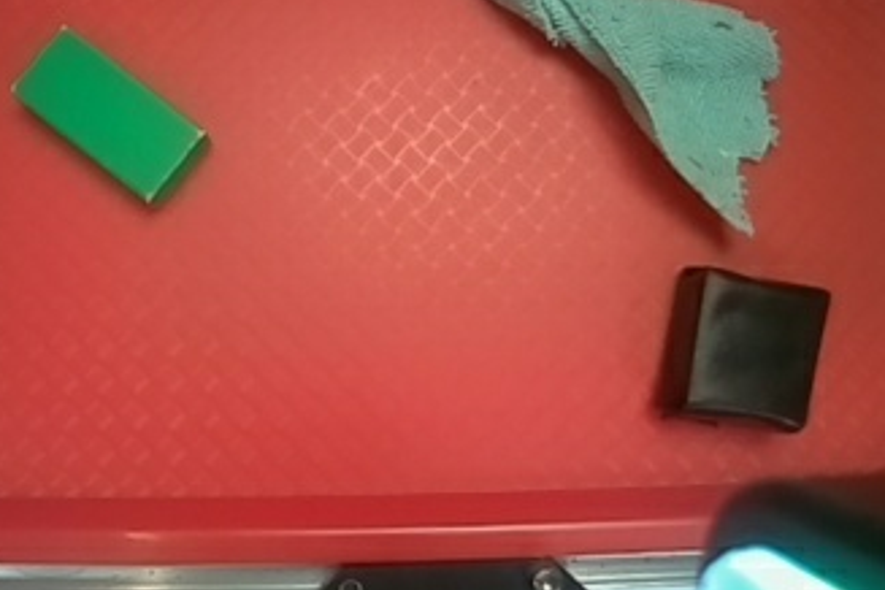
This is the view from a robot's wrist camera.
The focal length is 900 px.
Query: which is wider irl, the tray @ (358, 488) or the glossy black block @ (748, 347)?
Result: the tray
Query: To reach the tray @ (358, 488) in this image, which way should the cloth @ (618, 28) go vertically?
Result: down
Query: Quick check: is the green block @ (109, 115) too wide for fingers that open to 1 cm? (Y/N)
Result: Y
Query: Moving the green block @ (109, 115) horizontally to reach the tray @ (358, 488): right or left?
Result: right
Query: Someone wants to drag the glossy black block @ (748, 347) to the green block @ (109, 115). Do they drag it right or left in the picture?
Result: left
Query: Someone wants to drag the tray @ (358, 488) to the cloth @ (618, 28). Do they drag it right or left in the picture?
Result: right
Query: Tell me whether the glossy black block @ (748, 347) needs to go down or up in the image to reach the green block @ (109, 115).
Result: up
